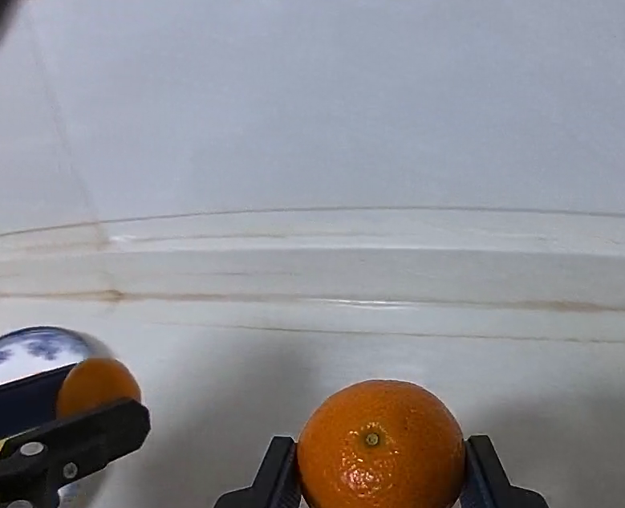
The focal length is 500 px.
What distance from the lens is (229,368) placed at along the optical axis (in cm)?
30.2

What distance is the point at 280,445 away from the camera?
0.11 m

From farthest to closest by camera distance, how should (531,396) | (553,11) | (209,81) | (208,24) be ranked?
1. (209,81)
2. (208,24)
3. (531,396)
4. (553,11)

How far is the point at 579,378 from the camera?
24.2 centimetres

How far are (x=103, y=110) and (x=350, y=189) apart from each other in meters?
0.18

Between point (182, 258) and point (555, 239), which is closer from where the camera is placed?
point (555, 239)

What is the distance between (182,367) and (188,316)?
0.05m

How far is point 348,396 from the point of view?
4.32 inches

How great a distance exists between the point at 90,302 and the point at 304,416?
23.6 centimetres

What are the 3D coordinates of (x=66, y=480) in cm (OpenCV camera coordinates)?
(-7.4, 6.2, 12.1)

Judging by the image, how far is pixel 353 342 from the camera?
301 millimetres

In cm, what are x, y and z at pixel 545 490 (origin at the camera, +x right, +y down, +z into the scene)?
(10.7, 10.9, 19.3)

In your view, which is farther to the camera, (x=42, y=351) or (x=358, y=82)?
(x=42, y=351)

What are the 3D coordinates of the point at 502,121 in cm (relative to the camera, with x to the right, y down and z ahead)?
(10.1, -7.5, 25.0)

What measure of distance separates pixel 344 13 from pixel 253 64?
6.0 cm

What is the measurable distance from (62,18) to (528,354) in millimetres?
367

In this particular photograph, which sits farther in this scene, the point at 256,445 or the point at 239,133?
the point at 239,133

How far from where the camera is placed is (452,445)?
10.1 centimetres

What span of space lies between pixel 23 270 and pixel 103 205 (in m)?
0.14

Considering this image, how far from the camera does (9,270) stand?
42.1cm

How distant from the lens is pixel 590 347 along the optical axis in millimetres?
259

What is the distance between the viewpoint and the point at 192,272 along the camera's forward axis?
355 mm

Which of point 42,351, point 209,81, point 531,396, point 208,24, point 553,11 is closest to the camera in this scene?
point 553,11
